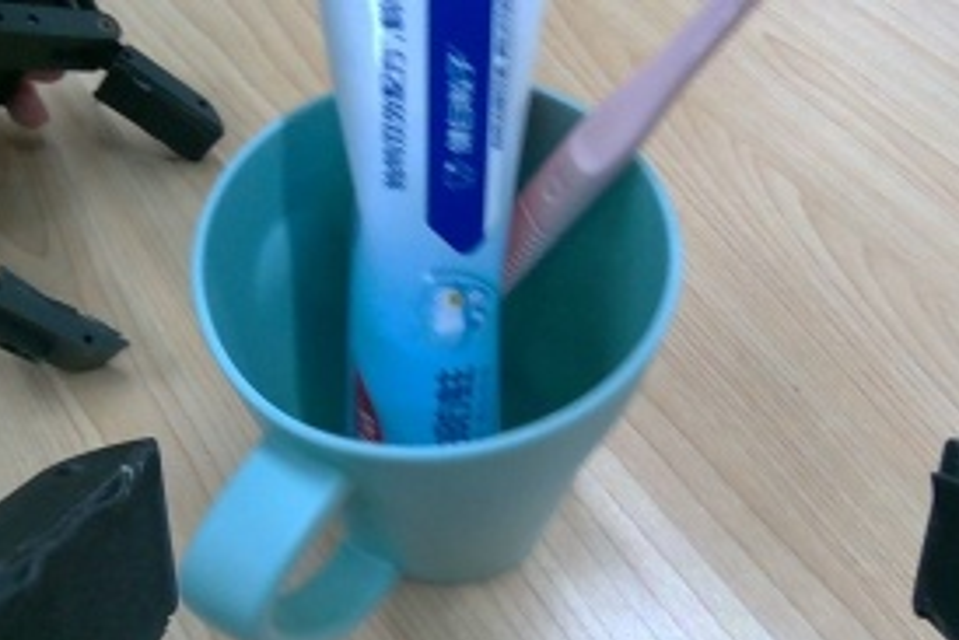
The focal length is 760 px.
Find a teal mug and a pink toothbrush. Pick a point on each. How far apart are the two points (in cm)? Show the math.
Teal mug: pixel (474, 512), depth ≈ 14.1 cm
Pink toothbrush: pixel (610, 141), depth ≈ 13.8 cm
Offset in the image plane ≈ 7.2 cm
Depth offset = 14.1 - 13.8 = 0.3 cm
Total distance = sqrt(offset in the image plane^2 + depth offset^2) = sqrt(7.2^2 + 0.3^2) = 7.2 cm
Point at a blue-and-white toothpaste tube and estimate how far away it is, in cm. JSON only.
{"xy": [432, 194], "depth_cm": 12.6}
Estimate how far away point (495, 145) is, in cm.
12.6
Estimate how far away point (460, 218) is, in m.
0.129
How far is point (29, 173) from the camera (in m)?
0.279
